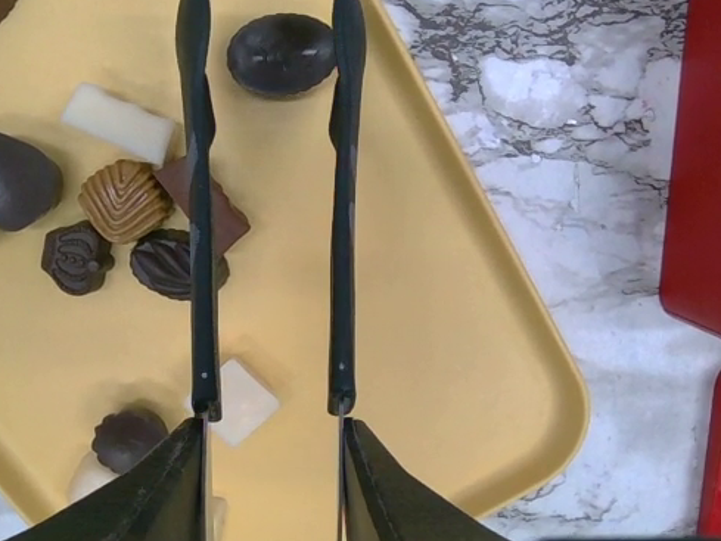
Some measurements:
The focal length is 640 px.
In a 180-degree rotated copy of this photo, is the gripper to the right of the chocolate @ <117, 204>? -> No
Answer true or false: in the wrist camera view, the gripper is to the right of the chocolate @ <117, 204>. -> True
